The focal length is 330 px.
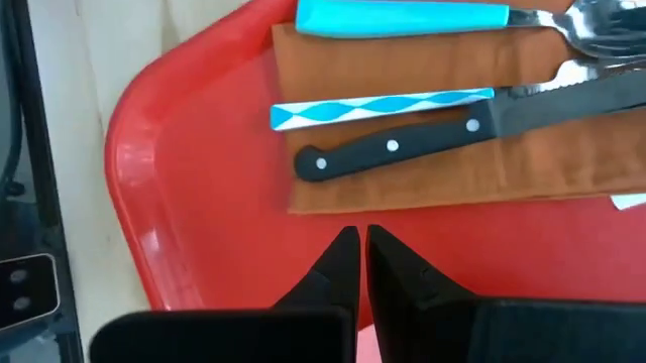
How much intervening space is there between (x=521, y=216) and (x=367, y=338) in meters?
0.104

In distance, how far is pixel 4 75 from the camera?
25.3cm

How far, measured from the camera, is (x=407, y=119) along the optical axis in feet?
0.589

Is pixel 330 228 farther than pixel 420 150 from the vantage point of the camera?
Yes

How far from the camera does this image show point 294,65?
0.196 meters

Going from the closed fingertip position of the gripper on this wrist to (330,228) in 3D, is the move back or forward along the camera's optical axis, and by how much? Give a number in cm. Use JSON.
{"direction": "forward", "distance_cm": 8.3}

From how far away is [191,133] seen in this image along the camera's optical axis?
0.714 feet

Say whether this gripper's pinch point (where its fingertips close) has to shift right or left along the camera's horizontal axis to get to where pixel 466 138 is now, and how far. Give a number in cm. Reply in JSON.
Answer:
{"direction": "right", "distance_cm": 5.9}

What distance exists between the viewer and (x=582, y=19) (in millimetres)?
160

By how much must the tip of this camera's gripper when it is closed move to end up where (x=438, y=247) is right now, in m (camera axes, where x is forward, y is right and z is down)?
(0.069, 0.050, 0.017)

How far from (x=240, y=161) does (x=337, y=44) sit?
0.302 ft

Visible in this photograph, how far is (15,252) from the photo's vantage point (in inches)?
9.08

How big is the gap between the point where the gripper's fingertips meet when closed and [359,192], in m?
0.076

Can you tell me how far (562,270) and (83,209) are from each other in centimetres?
31.1

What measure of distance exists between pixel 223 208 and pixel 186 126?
61 millimetres

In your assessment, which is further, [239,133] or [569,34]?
[239,133]

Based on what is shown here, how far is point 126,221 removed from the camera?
8.10 inches

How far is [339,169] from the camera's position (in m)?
0.180

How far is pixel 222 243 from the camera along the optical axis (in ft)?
0.688

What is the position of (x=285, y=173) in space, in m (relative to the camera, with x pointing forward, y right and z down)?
(0.201, -0.026, -0.005)

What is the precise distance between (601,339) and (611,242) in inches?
6.62

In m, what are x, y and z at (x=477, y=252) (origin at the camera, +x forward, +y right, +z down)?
(0.174, 0.080, 0.037)

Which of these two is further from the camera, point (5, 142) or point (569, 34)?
point (5, 142)

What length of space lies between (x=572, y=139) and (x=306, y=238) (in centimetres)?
14.7

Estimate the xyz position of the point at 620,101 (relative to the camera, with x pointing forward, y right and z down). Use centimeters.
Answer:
(15.0, 13.5, -3.7)
